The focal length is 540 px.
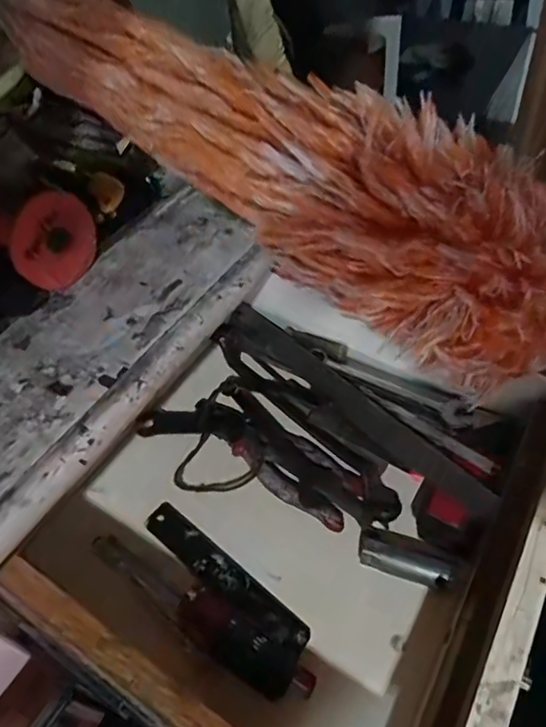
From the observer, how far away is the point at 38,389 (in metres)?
0.390

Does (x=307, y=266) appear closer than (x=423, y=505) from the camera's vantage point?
Yes

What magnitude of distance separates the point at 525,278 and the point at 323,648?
0.946 ft

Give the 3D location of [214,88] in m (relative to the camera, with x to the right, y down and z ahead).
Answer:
(-0.030, -0.144, 0.272)

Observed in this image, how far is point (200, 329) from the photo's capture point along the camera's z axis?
1.385 feet

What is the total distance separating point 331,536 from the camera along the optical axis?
0.435 metres

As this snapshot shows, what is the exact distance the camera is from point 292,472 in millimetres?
467

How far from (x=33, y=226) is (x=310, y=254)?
0.773 ft

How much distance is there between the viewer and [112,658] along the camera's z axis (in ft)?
1.060

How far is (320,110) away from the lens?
0.872 feet

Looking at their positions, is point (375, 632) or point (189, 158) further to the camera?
point (375, 632)

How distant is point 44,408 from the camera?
0.381m

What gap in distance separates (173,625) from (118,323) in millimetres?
221

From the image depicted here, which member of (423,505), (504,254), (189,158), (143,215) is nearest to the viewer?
(504,254)

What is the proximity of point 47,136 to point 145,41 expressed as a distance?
1.055 ft

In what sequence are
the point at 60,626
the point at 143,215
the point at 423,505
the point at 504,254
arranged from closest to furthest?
1. the point at 504,254
2. the point at 60,626
3. the point at 423,505
4. the point at 143,215

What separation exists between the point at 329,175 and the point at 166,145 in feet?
0.313

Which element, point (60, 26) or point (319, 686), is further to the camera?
point (319, 686)

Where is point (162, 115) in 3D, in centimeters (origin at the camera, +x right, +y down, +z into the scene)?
(-5.9, -13.4, 28.3)

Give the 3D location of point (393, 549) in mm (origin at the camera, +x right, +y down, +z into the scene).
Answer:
(91, 139, 408)

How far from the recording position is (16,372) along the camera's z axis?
400 millimetres

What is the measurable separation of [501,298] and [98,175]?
1.286 feet

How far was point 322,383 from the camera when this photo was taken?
50.7 centimetres
